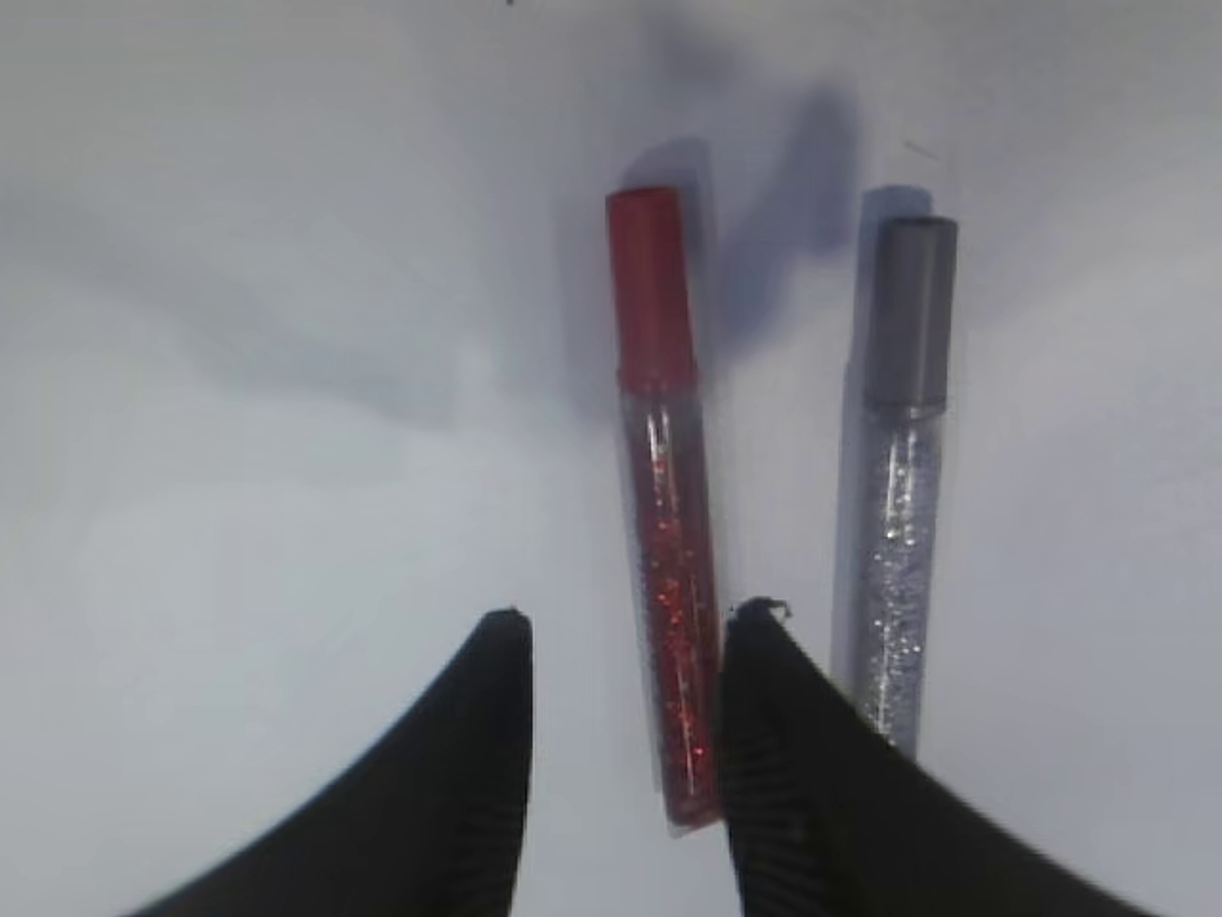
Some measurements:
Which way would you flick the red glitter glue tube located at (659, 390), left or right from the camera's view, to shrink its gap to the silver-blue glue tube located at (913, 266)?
right
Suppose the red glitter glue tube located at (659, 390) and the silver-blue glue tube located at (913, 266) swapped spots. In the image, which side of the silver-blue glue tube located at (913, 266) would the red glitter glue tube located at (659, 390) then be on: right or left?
right
